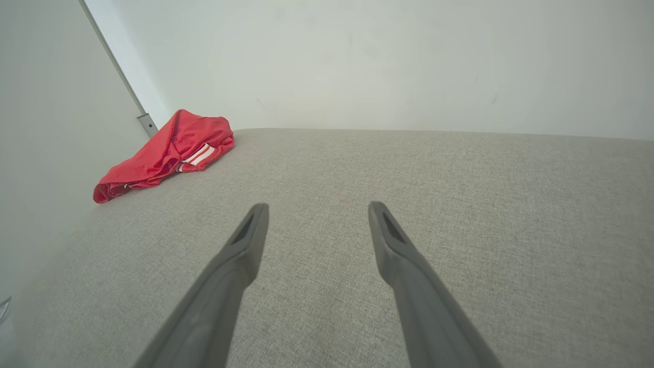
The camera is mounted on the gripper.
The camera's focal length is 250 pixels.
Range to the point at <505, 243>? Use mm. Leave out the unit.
172
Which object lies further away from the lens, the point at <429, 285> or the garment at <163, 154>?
garment at <163, 154>
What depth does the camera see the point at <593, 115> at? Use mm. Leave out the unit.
375
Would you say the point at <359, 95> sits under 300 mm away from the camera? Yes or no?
No.
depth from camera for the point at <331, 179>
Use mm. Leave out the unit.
283
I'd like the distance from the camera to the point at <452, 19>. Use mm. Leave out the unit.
402
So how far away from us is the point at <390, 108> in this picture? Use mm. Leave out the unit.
539
